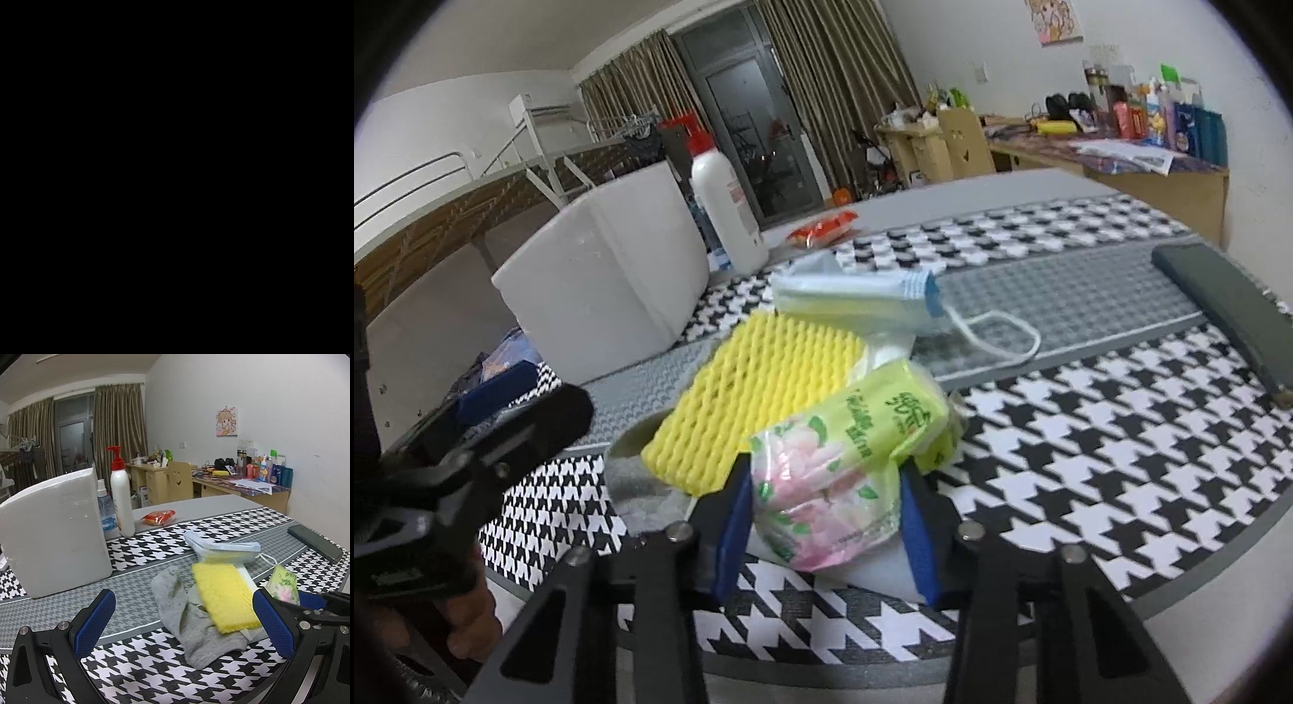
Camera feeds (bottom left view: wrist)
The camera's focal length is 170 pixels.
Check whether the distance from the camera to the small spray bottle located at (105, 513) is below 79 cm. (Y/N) Y
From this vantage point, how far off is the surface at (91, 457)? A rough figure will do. ~314 cm
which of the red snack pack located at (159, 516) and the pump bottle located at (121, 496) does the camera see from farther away the red snack pack
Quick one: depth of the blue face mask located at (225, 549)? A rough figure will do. ~22 cm
